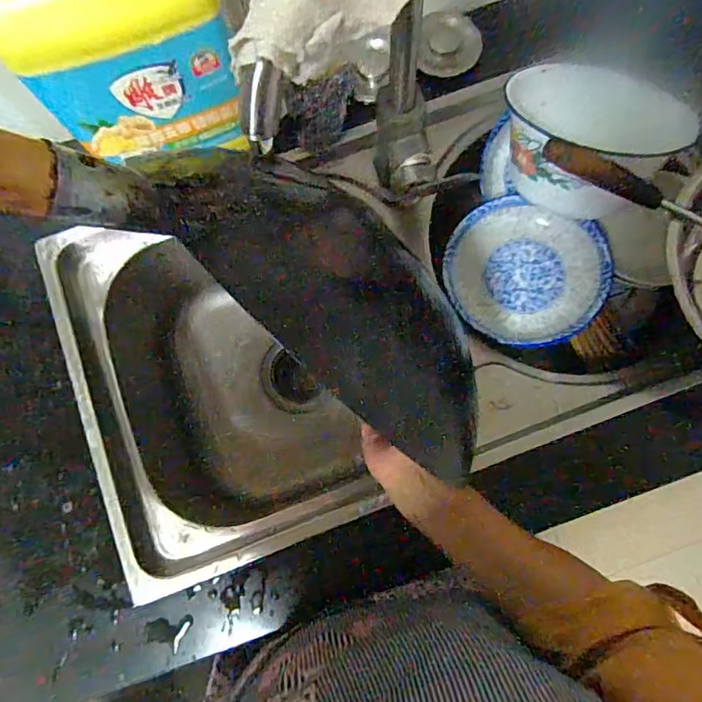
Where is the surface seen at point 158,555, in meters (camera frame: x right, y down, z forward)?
(-0.188, 0.204, 0.506)

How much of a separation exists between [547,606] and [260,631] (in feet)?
0.881

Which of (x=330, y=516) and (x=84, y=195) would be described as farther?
(x=330, y=516)

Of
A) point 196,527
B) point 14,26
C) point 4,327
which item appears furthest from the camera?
point 4,327

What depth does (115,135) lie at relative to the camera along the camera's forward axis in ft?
1.614

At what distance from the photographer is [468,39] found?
0.592m

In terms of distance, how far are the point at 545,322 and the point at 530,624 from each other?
0.296 metres

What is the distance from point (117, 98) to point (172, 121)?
0.163 feet

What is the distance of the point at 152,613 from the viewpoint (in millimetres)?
483

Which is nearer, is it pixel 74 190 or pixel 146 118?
pixel 74 190

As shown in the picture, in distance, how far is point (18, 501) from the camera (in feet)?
1.730

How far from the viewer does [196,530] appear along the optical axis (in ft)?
1.714

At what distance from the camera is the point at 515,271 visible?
555mm

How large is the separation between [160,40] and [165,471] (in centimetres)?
39.8

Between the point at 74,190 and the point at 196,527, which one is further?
the point at 196,527

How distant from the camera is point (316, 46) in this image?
0.268 m

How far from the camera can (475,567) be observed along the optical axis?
0.400m

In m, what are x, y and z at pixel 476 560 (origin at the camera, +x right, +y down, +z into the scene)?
(0.104, 0.172, 0.401)

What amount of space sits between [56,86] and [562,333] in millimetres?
503

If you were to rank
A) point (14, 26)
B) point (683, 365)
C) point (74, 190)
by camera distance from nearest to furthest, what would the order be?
point (74, 190)
point (14, 26)
point (683, 365)

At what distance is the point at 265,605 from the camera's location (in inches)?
18.93

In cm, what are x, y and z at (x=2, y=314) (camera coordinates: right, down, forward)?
(-38.0, -3.7, 58.7)

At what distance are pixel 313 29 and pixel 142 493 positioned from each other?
44.7cm
